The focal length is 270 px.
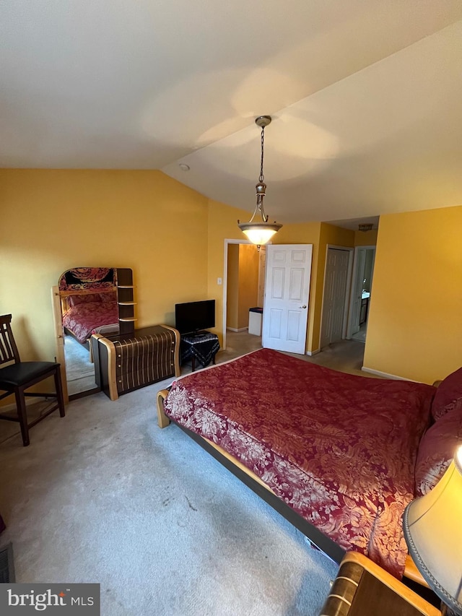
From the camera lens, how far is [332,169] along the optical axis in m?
2.88

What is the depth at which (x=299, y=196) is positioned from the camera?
12.1ft

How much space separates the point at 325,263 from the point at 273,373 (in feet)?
9.68

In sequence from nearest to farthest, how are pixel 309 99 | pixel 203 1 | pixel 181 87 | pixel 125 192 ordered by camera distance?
pixel 203 1 → pixel 181 87 → pixel 309 99 → pixel 125 192

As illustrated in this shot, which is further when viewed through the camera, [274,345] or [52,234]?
[274,345]

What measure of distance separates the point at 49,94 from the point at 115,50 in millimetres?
544

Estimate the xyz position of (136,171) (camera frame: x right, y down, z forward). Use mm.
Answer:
(-1259, -1823, 3643)

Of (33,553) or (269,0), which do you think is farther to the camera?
(33,553)

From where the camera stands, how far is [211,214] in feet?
15.1

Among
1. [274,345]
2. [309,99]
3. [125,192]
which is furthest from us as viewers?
[274,345]

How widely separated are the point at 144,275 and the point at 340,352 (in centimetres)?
379

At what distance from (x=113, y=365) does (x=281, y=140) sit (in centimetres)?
299

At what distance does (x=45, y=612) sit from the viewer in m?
1.29

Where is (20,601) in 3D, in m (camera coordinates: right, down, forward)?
(-1.02, 1.42, 1.32)

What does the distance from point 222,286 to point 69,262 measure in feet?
7.79

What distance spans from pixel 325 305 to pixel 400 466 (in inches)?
154

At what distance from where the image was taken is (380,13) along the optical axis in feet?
4.15

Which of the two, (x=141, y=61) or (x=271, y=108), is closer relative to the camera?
(x=141, y=61)

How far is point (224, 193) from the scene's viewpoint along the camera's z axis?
13.4ft

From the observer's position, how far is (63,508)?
186 cm

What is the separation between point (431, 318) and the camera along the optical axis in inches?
139

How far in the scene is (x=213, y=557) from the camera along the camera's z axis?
5.18ft

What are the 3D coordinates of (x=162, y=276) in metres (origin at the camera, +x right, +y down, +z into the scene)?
(-1.05, -0.47, 4.14)
